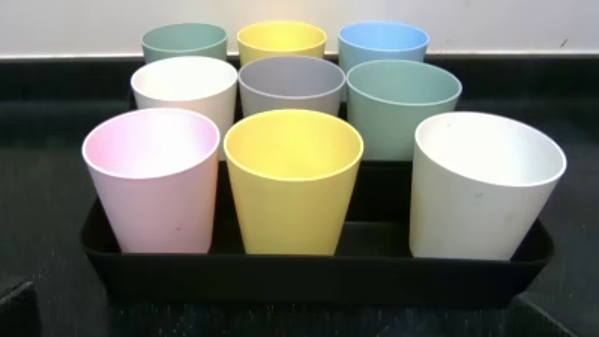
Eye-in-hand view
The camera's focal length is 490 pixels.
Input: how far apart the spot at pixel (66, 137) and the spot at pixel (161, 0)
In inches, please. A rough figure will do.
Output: 6 inches
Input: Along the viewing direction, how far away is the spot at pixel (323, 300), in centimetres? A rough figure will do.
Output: 28 centimetres
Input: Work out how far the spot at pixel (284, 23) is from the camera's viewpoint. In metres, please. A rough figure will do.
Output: 0.44 metres
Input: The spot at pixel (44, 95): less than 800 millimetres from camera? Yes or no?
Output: Yes
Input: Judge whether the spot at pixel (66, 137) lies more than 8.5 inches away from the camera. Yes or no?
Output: Yes
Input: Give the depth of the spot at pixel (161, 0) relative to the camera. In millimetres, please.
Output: 445 millimetres
